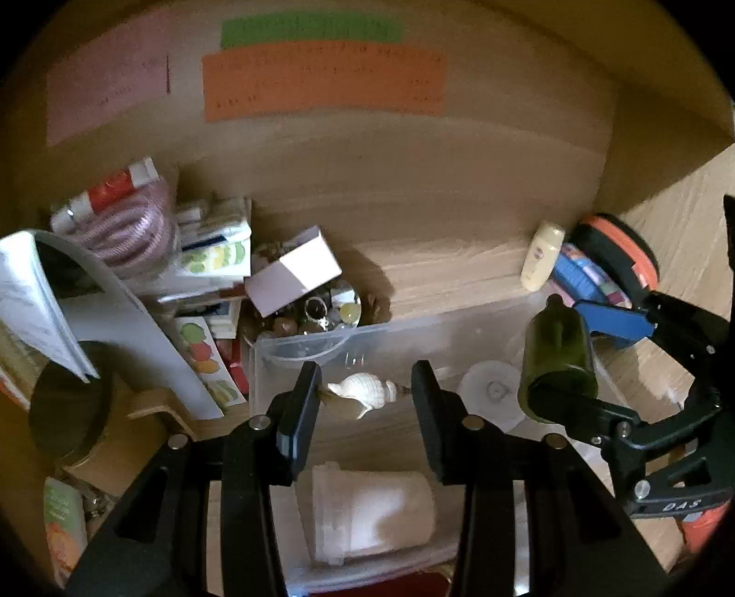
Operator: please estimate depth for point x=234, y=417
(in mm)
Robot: 215 millimeters
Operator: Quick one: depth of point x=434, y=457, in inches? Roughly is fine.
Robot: 3 inches
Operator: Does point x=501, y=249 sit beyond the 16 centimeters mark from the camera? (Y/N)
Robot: Y
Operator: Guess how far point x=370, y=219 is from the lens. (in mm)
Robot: 272 millimeters
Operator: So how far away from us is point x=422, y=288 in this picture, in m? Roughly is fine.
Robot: 0.35 meters
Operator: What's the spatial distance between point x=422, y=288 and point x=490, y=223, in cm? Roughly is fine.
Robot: 12 centimeters
